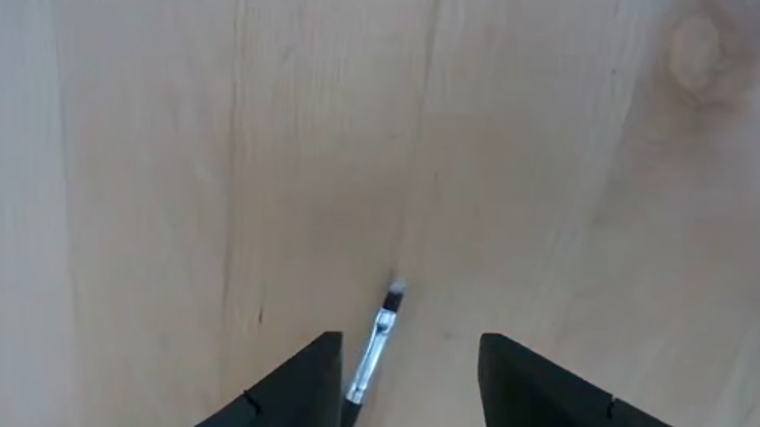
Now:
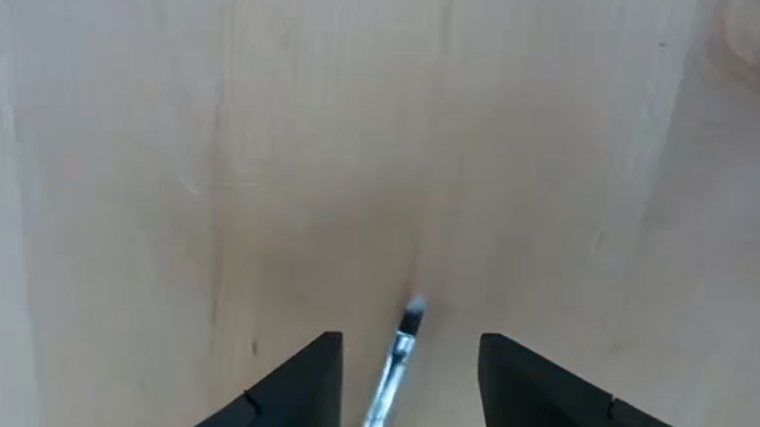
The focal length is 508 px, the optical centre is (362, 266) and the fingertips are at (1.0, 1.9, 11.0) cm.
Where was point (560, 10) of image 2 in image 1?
[526, 39]
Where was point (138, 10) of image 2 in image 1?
[164, 20]
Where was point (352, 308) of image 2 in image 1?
[343, 287]
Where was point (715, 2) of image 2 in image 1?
[661, 38]
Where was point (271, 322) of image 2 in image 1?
[274, 298]
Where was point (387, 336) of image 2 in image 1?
[373, 311]
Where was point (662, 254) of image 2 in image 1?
[610, 251]
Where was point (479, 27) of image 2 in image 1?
[458, 50]
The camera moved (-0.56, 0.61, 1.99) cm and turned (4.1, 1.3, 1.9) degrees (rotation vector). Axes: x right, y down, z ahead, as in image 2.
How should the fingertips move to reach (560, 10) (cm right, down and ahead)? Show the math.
Match in image 1: (526, 39)
Lens distortion: small
With the camera's turn undone = (526, 39) rotated by (-4.1, -1.3, -1.9) degrees = (502, 78)
Parallax in y = 78 − 10 = 68 px
Pixels from centre = 78 − 266 = -188 px
Depth = (focal length × move down − pixels from centre × move ahead) ÷ parallax = (508 × 0.61 − (-188) × 1.99) ÷ 68 = (309.88 − (-374.12)) ÷ 68 = 684 ÷ 68 = 10.1 cm
Right of the camera = (x − centre x) × depth ÷ focal length = (560 − 362) × 10.1 ÷ 508 = 3.9 cm
Down from the camera = (y − centre y) × depth ÷ focal length = (10 − 266) × 10.1 ÷ 508 = -5.1 cm
Offset = (right, down, depth) − fingertips = (3.9, -5.1, 10.1) − (1.0, 1.9, 11.0) = (2.9, -7.0, -0.9) cm
Would the fingertips close on that exact spot? no
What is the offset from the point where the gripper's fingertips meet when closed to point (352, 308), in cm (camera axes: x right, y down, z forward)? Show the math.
Match in image 1: (343, 287)
Lens distortion: small
With the camera's turn undone = (343, 287) rotated by (-4.1, -1.3, -1.9) degrees = (333, 324)
Parallax in x = 333 − 352 = -19 px
Pixels from centre = 333 − 362 = -29 px
Depth = (focal length × move right − pixels from centre × move ahead) ÷ parallax = (508 × (-0.56) − (-29) × 1.99) ÷ (-19) = (-284.48 − (-57.71)) ÷ (-19) = -226.77 ÷ (-19) = 11.9 cm
Right of the camera = (x − centre x) × depth ÷ focal length = (352 − 362) × 11.9 ÷ 508 = -0.2 cm
Down from the camera = (y − centre y) × depth ÷ focal length = (308 − 266) × 11.9 ÷ 508 = 1.0 cm
Offset = (right, down, depth) − fingertips = (-0.2, 1.0, 11.9) − (1.0, 1.9, 11.0) = (-1.2, -0.9, 0.9) cm
Would the fingertips close on that exact spot? maybe
